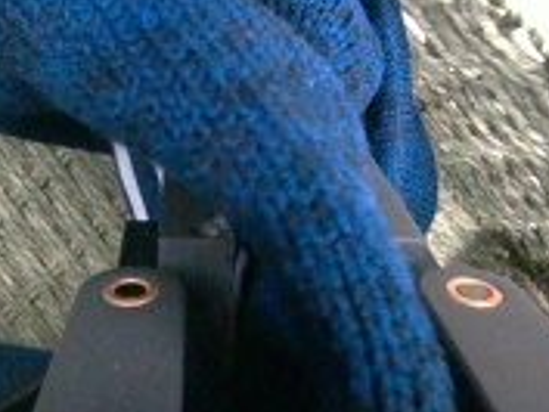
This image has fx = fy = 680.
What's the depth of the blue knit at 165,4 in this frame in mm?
74

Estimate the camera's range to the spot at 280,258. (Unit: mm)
72

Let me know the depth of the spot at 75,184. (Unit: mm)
224

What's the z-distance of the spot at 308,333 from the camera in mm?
72

